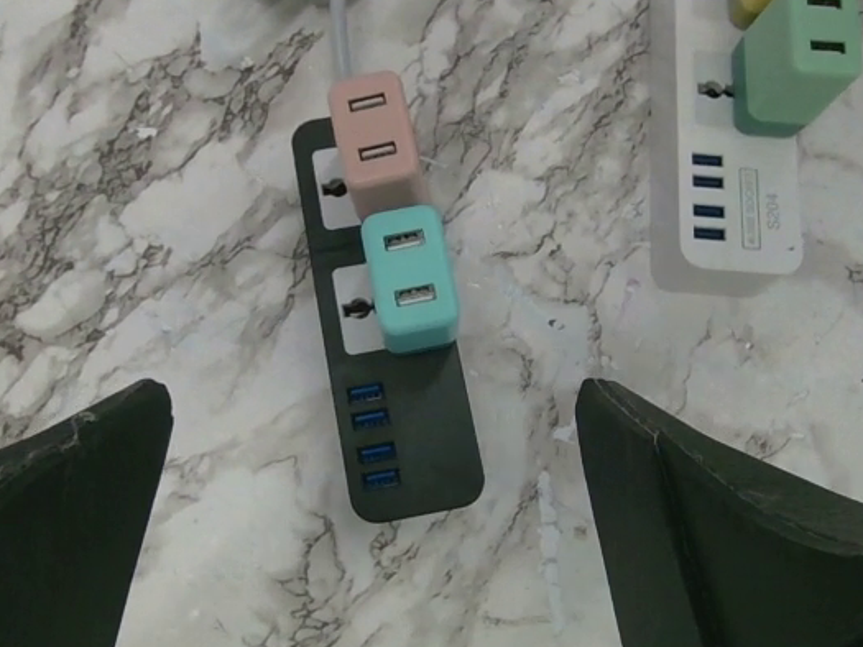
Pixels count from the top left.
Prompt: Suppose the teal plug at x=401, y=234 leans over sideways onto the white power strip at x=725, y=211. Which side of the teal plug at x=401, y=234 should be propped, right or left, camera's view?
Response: right

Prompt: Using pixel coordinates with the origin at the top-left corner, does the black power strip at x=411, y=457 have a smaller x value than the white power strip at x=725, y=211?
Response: yes

